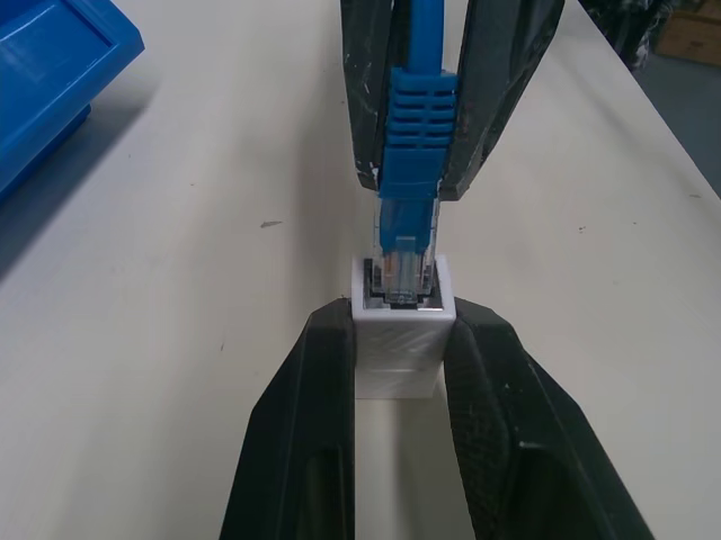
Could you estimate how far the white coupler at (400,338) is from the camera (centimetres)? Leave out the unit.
9.0
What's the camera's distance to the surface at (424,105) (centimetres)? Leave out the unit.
6.7
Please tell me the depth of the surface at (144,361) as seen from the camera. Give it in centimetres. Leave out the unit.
11.6
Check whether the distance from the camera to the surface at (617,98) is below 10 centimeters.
No
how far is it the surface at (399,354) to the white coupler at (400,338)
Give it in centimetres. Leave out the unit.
0.6
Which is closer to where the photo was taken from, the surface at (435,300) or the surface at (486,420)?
surface at (486,420)
